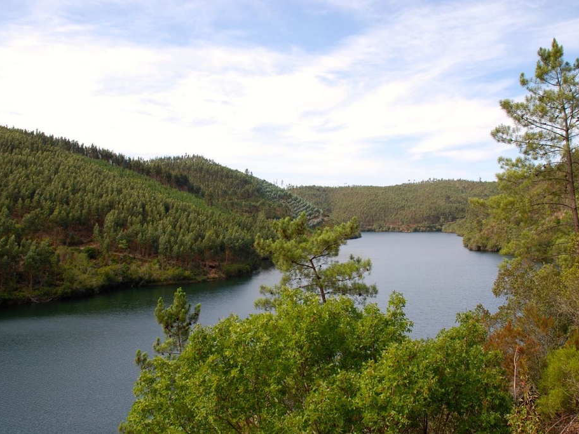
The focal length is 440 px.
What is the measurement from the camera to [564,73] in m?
16.0

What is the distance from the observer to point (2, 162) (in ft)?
248

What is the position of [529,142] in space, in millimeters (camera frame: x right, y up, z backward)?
(8960, 2777, -16383)

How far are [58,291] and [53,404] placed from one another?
3183cm

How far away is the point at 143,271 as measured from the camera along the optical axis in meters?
62.4

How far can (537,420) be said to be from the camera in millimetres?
5946

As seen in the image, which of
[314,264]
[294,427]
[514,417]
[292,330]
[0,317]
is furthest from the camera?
[0,317]

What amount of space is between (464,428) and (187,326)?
13.0 m

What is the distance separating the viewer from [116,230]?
69343 mm

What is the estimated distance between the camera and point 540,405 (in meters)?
12.2

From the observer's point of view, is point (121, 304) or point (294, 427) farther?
point (121, 304)

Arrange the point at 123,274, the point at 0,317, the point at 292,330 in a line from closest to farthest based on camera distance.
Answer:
the point at 292,330 < the point at 0,317 < the point at 123,274

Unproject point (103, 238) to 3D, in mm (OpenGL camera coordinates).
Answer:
(-28283, -3306, -67289)

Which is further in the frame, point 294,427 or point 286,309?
point 286,309

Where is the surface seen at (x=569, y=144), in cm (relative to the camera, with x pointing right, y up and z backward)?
(1010, 261, -1578)

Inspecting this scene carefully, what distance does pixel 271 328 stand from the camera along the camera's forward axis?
33.6 ft

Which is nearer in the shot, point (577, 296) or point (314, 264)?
point (577, 296)

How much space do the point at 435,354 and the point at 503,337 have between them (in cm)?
1051

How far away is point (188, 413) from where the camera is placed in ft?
33.1

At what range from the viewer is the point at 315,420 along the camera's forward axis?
827 centimetres

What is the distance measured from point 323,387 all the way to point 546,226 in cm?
1621

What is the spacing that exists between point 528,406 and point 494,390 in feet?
9.80

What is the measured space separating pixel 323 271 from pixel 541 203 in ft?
29.7
